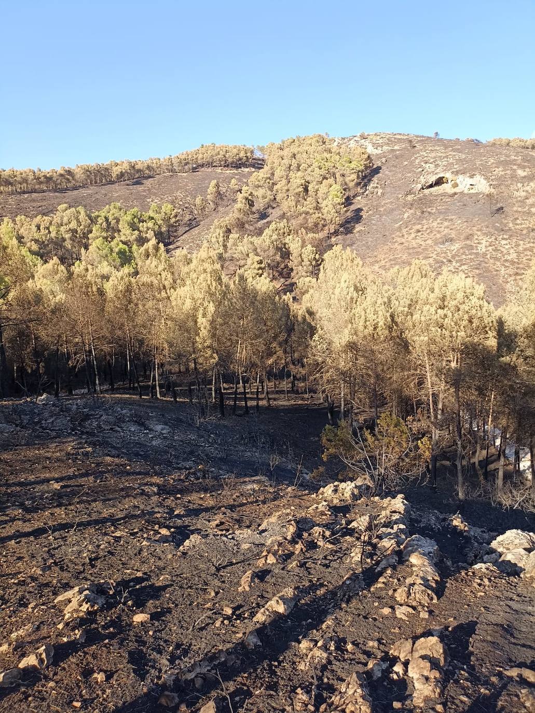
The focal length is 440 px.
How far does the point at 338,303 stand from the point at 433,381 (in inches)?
394

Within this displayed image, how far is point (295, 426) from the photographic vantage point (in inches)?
1328

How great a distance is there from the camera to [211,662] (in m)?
5.49

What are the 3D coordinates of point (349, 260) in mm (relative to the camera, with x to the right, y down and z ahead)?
(10208, -11920, 54875)

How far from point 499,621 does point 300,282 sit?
56.2 metres

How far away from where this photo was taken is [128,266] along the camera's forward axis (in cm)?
5669

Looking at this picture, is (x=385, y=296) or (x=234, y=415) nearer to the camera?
(x=385, y=296)

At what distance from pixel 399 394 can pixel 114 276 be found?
28.1 meters

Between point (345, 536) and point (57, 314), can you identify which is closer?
point (345, 536)

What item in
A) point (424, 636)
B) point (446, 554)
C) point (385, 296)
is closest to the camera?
point (424, 636)

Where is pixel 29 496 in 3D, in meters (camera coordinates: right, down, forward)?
(-5.83, 3.43, 10.81)

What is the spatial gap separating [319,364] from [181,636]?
27620 mm

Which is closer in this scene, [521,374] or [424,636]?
[424,636]

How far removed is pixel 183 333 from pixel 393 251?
4890 cm

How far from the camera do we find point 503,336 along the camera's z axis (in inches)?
880

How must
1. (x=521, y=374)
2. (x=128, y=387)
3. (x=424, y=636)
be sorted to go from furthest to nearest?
(x=128, y=387) → (x=521, y=374) → (x=424, y=636)

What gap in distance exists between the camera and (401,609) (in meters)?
6.53

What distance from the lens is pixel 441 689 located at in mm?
4977

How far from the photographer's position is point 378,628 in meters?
6.14

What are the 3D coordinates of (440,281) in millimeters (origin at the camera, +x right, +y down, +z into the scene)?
(9017, -3913, 23000)

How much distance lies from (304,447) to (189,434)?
9.20m

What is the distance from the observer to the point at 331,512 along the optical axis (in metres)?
10.7

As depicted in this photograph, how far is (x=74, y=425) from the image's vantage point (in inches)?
725
